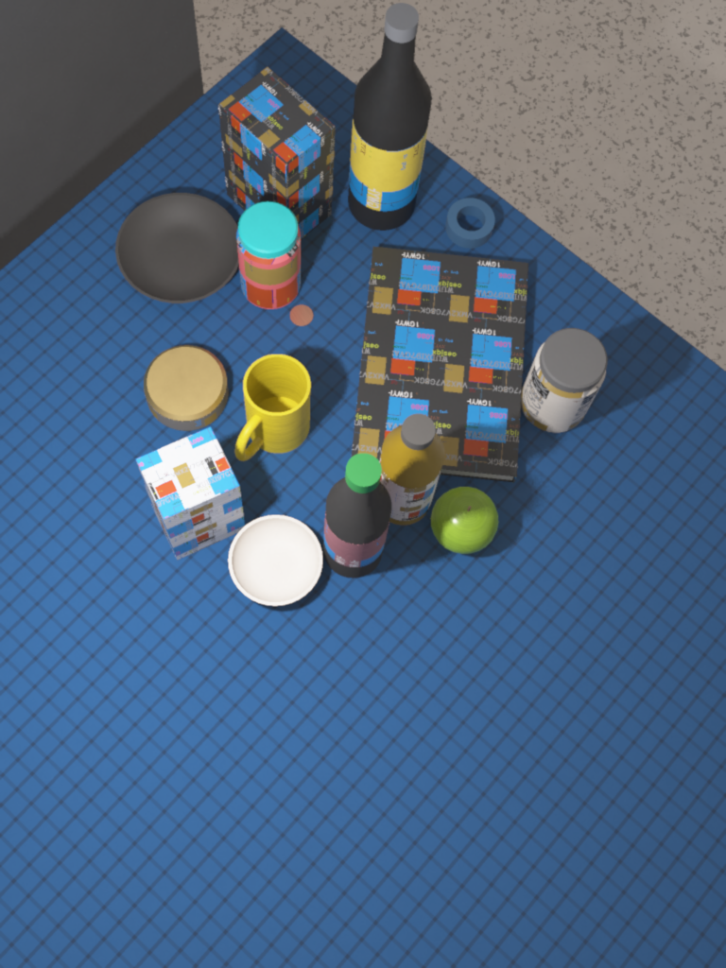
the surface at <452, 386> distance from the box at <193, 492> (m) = 0.32
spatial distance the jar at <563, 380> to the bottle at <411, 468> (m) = 0.19
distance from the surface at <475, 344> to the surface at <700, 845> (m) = 0.55
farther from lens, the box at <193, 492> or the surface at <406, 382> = surface at <406, 382>
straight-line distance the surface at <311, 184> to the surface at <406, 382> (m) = 0.23
